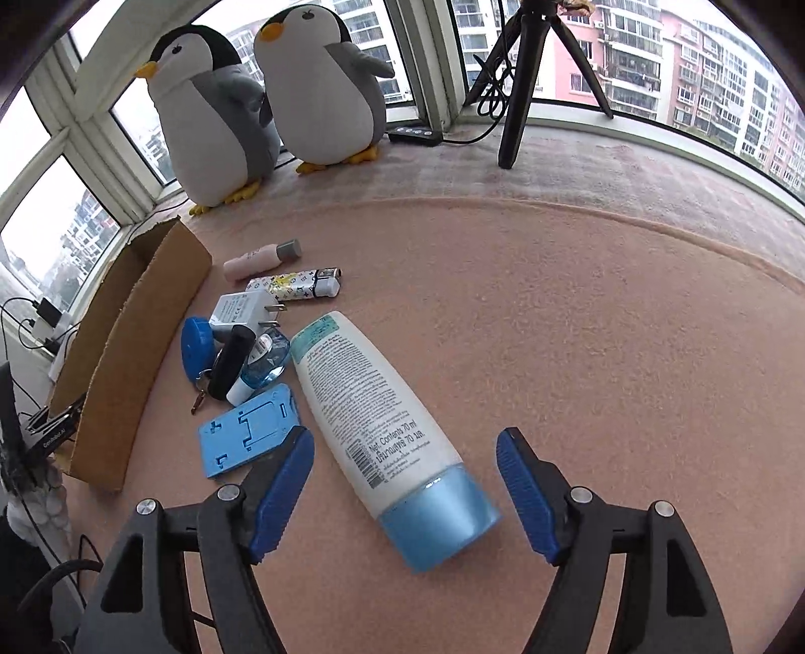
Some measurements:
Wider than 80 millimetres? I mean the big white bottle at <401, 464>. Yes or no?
No
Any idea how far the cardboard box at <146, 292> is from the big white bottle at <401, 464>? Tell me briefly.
About 250 millimetres apart.
